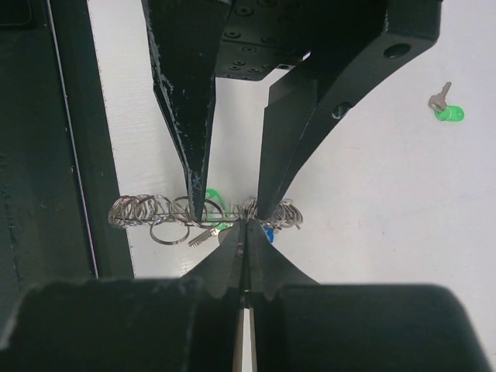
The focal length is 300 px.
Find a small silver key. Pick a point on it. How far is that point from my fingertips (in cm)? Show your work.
Where the fingertips would meet: pixel (246, 225), depth ≈ 14.9 cm
Small silver key: pixel (207, 234), depth ≈ 32.7 cm
Forward = object depth − fingertip depth = 32.7 − 14.9 = 17.8 cm
Right of the fingertips ≈ -4.4 cm
Down from the fingertips ≈ 3.0 cm
Total distance = √(forward² + right² + down²) = √(17.8² + (-4.4)² + 3.0²) = 18.6 cm
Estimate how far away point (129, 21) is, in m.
0.315
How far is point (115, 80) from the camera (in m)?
0.310
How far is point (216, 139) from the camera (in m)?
0.333
